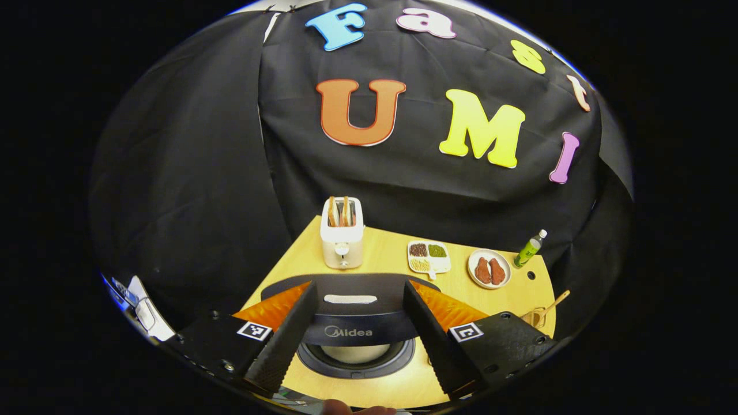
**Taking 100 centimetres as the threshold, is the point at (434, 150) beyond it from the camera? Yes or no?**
no

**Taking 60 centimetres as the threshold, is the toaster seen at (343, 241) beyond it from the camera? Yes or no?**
no

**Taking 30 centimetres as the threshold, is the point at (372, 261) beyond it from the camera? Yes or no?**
yes

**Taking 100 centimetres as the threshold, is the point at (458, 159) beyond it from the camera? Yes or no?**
no

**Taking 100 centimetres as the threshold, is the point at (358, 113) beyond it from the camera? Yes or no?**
no

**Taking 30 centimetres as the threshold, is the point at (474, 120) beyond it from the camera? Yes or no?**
yes

